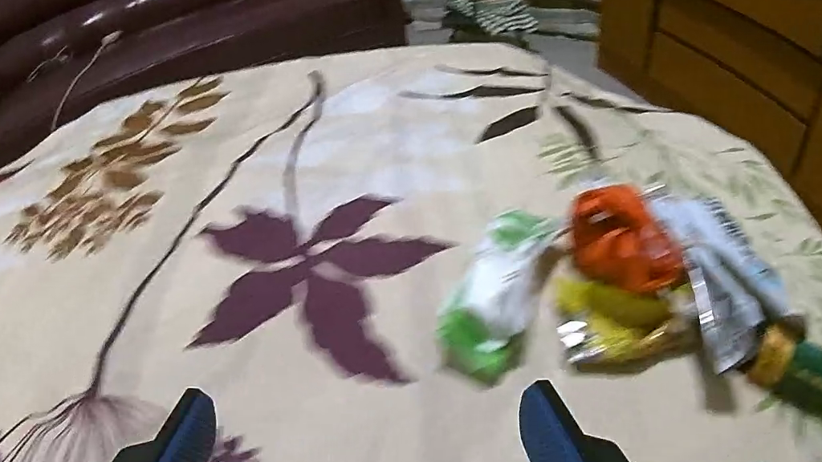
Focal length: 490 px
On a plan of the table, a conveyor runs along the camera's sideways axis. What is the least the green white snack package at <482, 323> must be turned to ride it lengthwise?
62 degrees
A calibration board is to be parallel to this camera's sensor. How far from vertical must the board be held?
41 degrees
